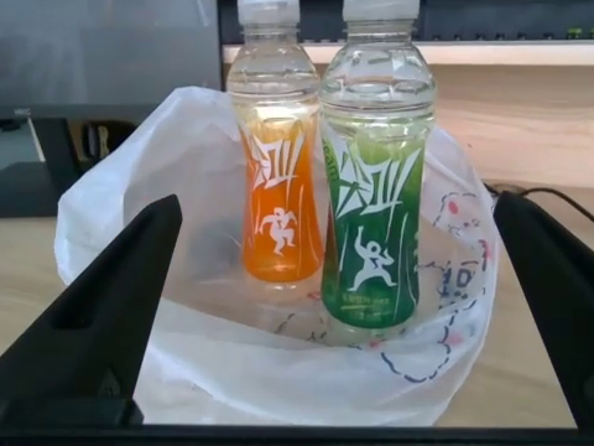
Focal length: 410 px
<question>camera to the spot at pixel 517,366 distance pls
Reply in plain English.</question>
<answer>It's about 263 millimeters away.</answer>
<question>Which is the far one, the spot at pixel 405,45 or the spot at pixel 51,141? Reply in plain English.</question>
<answer>That would be the spot at pixel 51,141.</answer>
<question>Is the white shopping bag at 214,359 or is the spot at pixel 477,99 the farther one from the camera? Reply in plain English.</question>
<answer>It's the spot at pixel 477,99.</answer>
<question>distance the white shopping bag at 214,359 and the spot at pixel 517,366
Reply in plain English.</question>
<answer>About 197 millimeters apart.</answer>
<question>If I'm looking through this camera, how far away is the spot at pixel 204,384? Reply in plain English.</question>
<answer>Estimated at 208 millimeters.</answer>
<question>Tell me the distance from the viewpoint to the spot at pixel 308,233. Reply in plain English.</question>
<answer>It's roughly 320 millimeters from the lens.</answer>
<question>distance camera the spot at pixel 193,52
Reply in plain English.</question>
<answer>Roughly 493 millimeters from the viewpoint.</answer>
